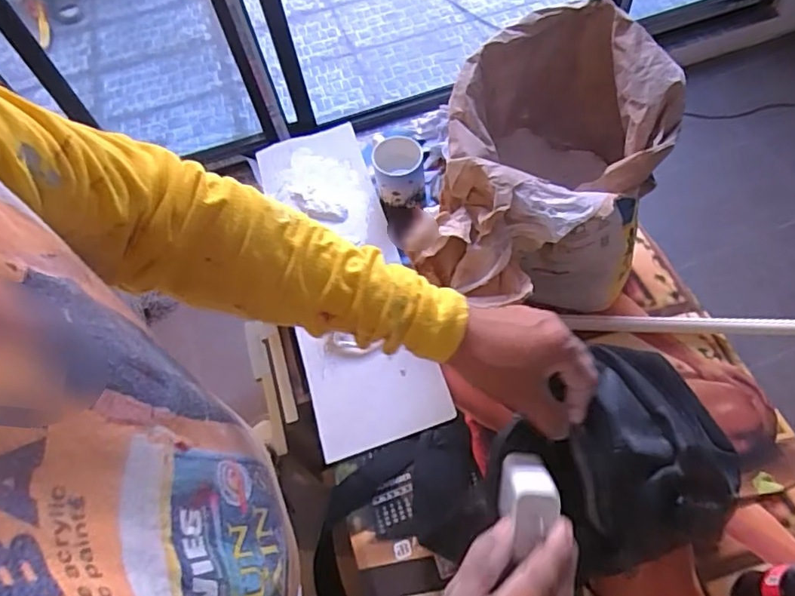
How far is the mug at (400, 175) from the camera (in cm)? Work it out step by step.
Endpoints: (397, 135), (397, 207)
Actual size ≈ 11.7 cm
Size in the image = 207 - 135 = 72 px
Focal length ≈ 560 px
Depth = focal length * actual size / size in the image = 560 * 11.7 / 72 = 91.0 cm
